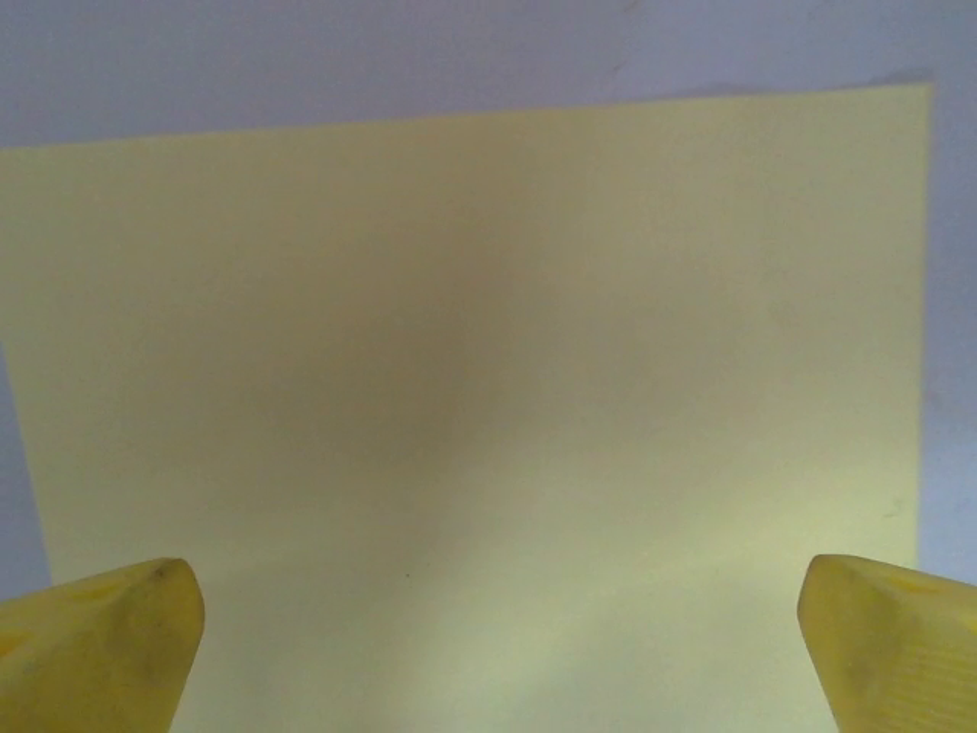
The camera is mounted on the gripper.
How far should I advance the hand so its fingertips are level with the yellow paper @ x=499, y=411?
It's 4.5 centimetres.
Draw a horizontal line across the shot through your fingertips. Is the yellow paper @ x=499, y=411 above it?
Yes.
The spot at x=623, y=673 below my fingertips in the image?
Yes.
